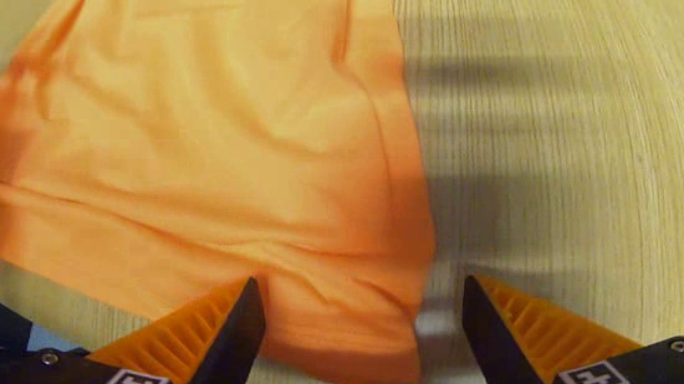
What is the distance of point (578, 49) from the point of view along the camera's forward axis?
0.495ft

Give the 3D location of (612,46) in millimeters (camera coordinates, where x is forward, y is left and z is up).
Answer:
(148, -132, 73)

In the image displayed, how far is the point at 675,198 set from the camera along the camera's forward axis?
12.3 centimetres

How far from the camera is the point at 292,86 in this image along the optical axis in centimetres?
16.1

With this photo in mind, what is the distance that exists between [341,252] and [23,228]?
0.169m

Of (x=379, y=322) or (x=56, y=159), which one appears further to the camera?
(x=56, y=159)

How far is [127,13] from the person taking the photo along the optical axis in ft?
0.638

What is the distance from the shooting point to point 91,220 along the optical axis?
156 millimetres

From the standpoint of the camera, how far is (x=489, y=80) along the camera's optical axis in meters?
0.155

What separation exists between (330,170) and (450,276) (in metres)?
0.063

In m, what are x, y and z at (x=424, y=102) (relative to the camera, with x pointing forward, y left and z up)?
(0.157, -0.034, 0.041)

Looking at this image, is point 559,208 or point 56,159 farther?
point 56,159

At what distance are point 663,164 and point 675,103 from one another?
0.038 m

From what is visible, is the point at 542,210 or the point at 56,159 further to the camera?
the point at 56,159

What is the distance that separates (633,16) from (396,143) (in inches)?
6.11

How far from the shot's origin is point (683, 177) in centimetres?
12.5

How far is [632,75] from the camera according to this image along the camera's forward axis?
5.60 inches

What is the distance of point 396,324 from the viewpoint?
13.3cm

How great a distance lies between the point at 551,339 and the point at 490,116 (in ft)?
0.329

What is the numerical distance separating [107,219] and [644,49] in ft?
0.886

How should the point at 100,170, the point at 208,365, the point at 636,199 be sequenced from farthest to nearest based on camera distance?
the point at 100,170 > the point at 636,199 > the point at 208,365

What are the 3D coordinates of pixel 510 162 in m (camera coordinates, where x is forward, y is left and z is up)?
(0.143, -0.064, 0.011)

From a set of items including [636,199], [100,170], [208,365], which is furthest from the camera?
[100,170]
